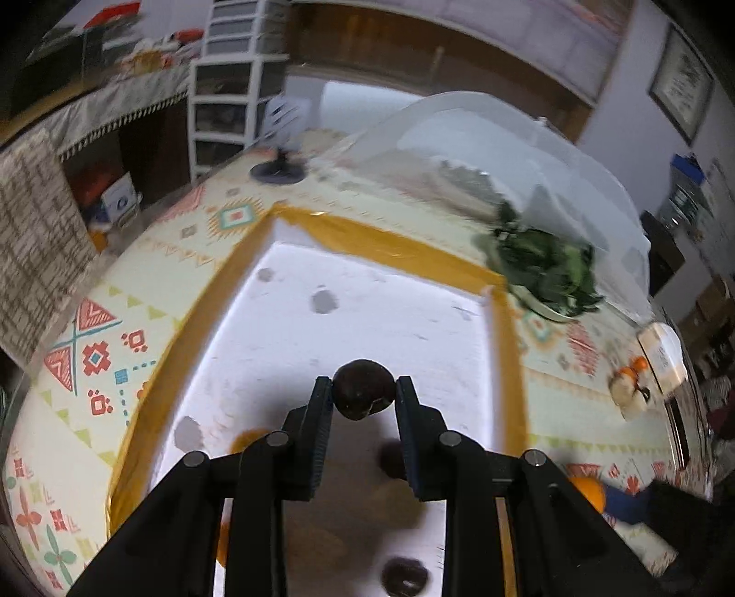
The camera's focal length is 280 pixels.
Prompt: Guess how far point column 200, row 199 is from the lens.
Response: roughly 282 mm

Prompt: camera distance: point column 465, row 447 less than point column 508, row 262? Write 1 for yes and 0 for no.
Response: 1

Prompt: i need the depth for point column 542, row 265
Response: roughly 287 mm

Prompt: distance from camera to point column 135, row 290?
Response: roughly 188 mm

Prompt: Along the viewing direction, how far away is point column 318, row 440?
Response: roughly 81 mm

Prompt: If you measured straight from point column 318, row 440 to point column 542, row 265 with a ruler, what would you get?
Response: roughly 321 mm

Prompt: Along the viewing direction, how far away is point column 178, row 129?
Response: roughly 929 mm

Prompt: How distant is point column 508, row 262 from point column 178, row 129?
Response: roughly 1495 mm

